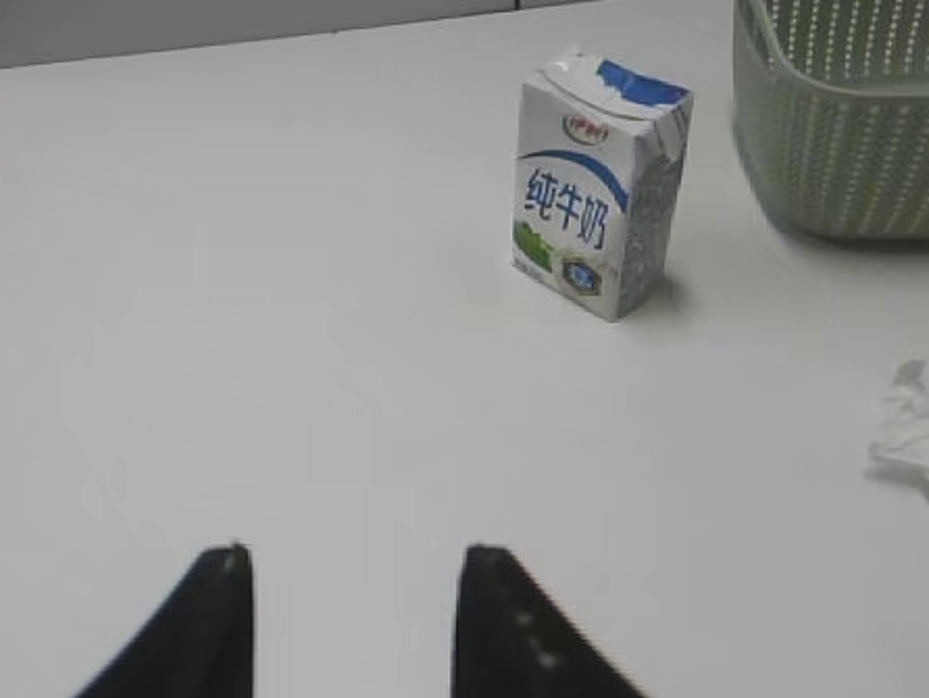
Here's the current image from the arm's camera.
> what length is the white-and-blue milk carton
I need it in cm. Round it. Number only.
11
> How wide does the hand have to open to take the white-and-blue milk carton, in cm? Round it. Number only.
7
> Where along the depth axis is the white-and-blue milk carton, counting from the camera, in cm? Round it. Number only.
42
